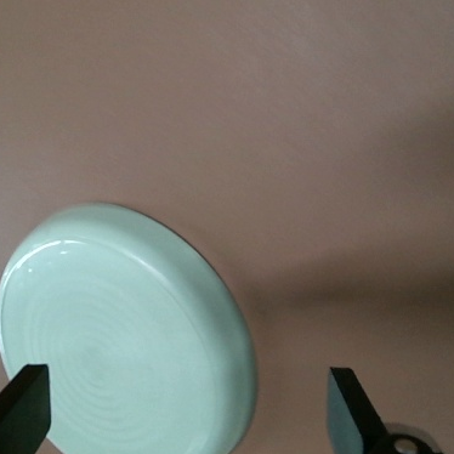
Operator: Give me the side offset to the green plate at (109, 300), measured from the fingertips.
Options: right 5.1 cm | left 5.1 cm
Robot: left 5.1 cm
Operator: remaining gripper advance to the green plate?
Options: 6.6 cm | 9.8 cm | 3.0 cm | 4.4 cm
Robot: 9.8 cm
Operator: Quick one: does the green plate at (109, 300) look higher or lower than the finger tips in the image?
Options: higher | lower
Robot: higher
